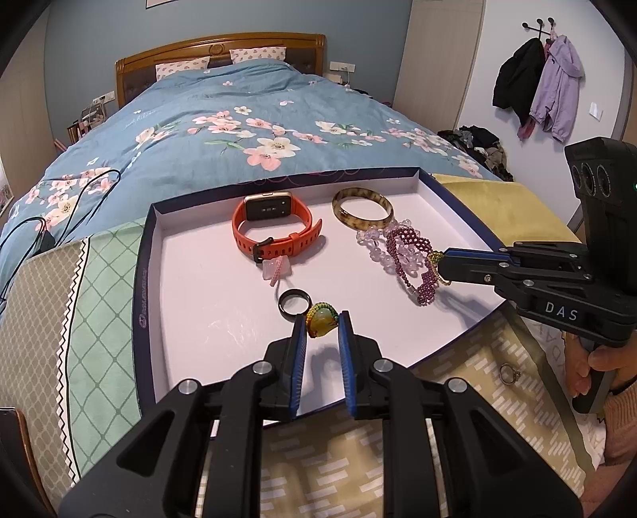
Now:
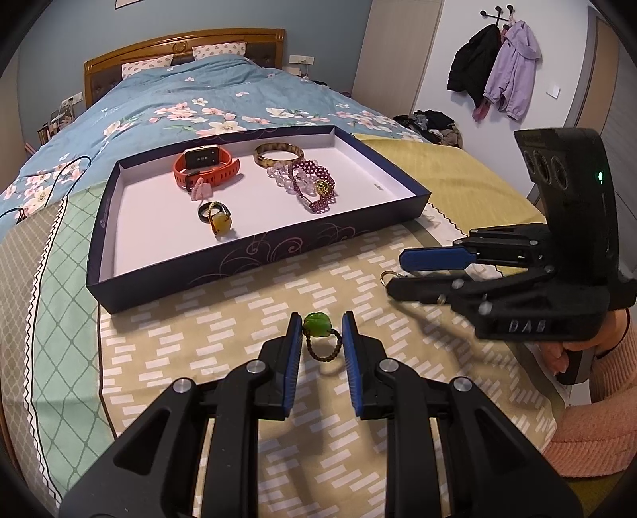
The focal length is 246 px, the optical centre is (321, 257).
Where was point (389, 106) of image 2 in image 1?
[432, 120]
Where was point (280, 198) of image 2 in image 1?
[377, 278]
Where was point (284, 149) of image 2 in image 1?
[365, 196]
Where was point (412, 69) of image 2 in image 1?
[455, 81]
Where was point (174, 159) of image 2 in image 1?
[229, 206]
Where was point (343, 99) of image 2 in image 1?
[392, 113]
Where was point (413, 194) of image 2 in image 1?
hidden
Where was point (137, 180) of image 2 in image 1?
[179, 229]
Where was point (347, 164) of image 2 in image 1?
[435, 218]
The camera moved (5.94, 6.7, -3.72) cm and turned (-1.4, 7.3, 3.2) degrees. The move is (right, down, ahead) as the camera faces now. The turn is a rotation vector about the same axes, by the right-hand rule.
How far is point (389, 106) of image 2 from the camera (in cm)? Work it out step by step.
Same point in image 1: (432, 120)
Lens distortion: too large to triangulate
Estimated depth ≈ 189.5 cm
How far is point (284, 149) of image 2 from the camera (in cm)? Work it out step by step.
Same point in image 1: (365, 196)
Lens distortion: too large to triangulate
Estimated depth ≈ 30.0 cm
